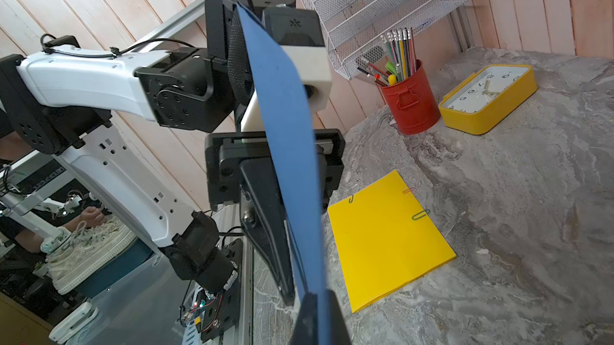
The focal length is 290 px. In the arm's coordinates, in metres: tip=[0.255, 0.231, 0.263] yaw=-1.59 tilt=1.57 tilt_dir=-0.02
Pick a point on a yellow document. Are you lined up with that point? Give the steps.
Yellow document: pixel (393, 247)
Spot straight below the gripper: below the picture
Offset right in the picture: about -0.021 m
Offset up in the picture: about 0.253 m
Picture right, in the arm's axes = (cos(yaw), sin(yaw)) = (cos(-1.59), sin(-1.59)) = (-0.019, -1.000)
Picture up, in the arm's axes = (-sin(yaw), cos(yaw)) = (1.000, -0.019)
Move = offset right * picture right + offset up * picture up = -0.021 * (-0.019, -1.000) + 0.253 * (1.000, -0.019) = (0.253, 0.016) m
Target = tip + move = (0.255, 0.231) + (0.253, 0.016) = (0.508, 0.247) m
Distance to move = sqrt(0.253^2 + 0.016^2) = 0.254 m
Lined up (within 0.02 m)? 0.254 >= 0.02, so no
